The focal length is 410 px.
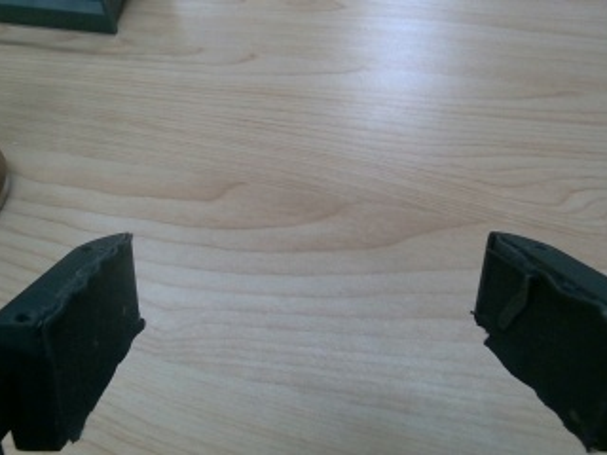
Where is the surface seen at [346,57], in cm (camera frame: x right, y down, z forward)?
(2.5, -10.0, 24.4)

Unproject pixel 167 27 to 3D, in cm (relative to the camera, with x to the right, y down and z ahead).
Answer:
(-8.7, -12.9, 25.8)

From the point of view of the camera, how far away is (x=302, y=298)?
0.163m

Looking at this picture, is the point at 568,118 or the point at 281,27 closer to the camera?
the point at 568,118

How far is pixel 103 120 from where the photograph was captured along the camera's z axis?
21.2 centimetres

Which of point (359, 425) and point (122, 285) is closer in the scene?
point (122, 285)

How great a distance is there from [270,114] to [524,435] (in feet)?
0.571

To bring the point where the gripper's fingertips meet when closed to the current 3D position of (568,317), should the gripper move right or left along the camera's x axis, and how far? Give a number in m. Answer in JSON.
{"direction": "right", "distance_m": 0.044}

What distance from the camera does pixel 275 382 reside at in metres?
0.146

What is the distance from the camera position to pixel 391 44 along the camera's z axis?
0.252 m

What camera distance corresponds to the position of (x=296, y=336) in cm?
15.5

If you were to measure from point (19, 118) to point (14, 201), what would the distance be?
0.058m

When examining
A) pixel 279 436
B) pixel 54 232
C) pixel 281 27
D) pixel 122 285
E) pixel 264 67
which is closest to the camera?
pixel 122 285

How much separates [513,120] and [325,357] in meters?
0.158

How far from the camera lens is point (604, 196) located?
0.194 m

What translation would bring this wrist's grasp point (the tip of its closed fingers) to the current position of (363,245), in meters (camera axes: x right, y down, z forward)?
(0.025, 0.001, 0.064)

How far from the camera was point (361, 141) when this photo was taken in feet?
0.684

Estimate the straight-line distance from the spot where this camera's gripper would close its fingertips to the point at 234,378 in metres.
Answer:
0.063

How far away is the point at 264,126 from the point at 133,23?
0.130 metres

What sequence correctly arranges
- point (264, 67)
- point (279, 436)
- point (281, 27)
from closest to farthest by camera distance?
point (279, 436) < point (264, 67) < point (281, 27)

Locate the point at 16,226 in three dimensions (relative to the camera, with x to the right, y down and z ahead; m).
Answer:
(-0.129, 0.000, 0.175)

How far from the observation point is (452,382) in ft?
0.487

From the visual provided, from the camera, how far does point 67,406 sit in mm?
64

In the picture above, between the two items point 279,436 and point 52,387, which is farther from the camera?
point 279,436

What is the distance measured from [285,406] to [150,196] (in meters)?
0.110

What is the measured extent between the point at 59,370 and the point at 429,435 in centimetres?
12.0

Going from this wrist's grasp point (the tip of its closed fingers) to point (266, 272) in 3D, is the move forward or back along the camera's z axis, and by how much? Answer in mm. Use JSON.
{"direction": "forward", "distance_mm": 55}
